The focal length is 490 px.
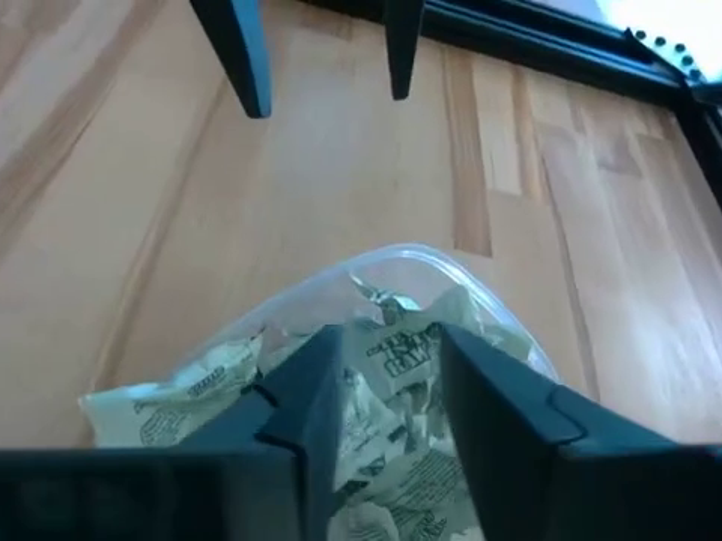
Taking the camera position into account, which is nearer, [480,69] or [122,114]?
[122,114]

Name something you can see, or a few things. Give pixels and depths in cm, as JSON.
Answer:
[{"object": "packet", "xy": [397, 353], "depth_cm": 15.9}]

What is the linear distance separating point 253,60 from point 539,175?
0.24 m

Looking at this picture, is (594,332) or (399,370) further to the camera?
(594,332)

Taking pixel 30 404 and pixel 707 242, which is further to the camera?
pixel 707 242

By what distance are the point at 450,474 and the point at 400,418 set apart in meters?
0.02

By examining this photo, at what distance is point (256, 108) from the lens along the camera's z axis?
0.12 m

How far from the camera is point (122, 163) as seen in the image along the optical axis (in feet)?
0.78

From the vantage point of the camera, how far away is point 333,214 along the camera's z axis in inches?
9.95

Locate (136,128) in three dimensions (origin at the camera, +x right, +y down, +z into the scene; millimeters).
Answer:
(-116, -74, 252)

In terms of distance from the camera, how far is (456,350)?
9.5cm

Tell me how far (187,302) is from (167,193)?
2.42 inches

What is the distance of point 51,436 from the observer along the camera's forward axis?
165 millimetres

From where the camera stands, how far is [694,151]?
0.39m

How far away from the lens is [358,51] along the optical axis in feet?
1.13

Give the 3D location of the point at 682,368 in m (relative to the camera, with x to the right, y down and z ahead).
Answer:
(0.166, 0.051, 0.254)

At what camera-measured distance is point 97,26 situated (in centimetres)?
28.9

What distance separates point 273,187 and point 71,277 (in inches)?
4.02
